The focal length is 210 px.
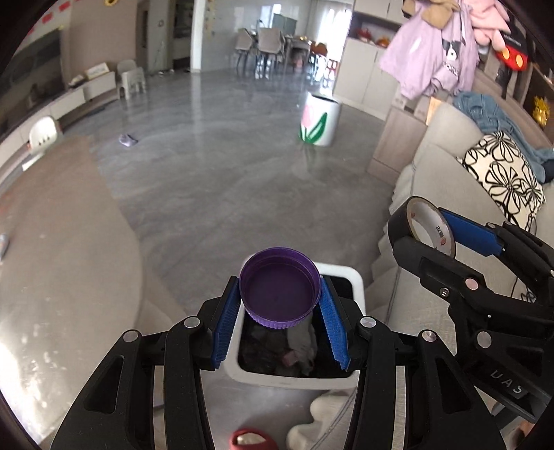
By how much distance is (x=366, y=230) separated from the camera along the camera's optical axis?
0.824 metres

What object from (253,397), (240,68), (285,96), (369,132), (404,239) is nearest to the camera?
(404,239)

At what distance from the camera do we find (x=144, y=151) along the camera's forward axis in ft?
3.329

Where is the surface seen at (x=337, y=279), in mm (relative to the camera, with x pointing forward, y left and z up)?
(360, -105, -85)

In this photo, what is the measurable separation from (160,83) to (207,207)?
2.984m

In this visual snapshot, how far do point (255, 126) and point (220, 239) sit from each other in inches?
37.79

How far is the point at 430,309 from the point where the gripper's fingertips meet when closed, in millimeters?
270

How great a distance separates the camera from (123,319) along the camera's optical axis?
14.0cm

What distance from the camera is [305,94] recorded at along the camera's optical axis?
2.185 meters

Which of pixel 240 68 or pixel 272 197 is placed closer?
pixel 272 197

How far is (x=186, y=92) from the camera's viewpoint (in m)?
1.844

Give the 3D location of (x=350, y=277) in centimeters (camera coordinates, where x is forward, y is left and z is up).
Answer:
(34.6, -12.5, -7.8)

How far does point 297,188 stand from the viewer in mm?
934

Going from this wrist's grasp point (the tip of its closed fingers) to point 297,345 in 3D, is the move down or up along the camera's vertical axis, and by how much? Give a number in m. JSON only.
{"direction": "down", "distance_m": 0.223}

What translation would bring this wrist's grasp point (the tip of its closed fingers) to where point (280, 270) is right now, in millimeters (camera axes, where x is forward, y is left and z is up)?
(2, -2, 10)

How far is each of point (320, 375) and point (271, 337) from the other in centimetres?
15.3

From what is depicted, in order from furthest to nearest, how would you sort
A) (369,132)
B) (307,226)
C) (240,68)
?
(240,68) → (369,132) → (307,226)

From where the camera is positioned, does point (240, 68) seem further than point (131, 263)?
Yes

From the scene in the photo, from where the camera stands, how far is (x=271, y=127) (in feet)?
4.413

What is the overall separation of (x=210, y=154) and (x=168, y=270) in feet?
2.244

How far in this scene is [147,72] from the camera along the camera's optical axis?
2.659m

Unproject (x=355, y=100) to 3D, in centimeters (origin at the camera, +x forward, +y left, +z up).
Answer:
(200.2, -89.1, 150.5)

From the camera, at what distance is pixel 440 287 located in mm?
72

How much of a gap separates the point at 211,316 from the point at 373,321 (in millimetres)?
68

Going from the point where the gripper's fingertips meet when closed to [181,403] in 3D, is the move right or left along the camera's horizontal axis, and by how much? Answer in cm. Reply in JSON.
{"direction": "left", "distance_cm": 2.5}

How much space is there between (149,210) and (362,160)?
3.951 feet

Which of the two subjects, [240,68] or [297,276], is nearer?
[297,276]
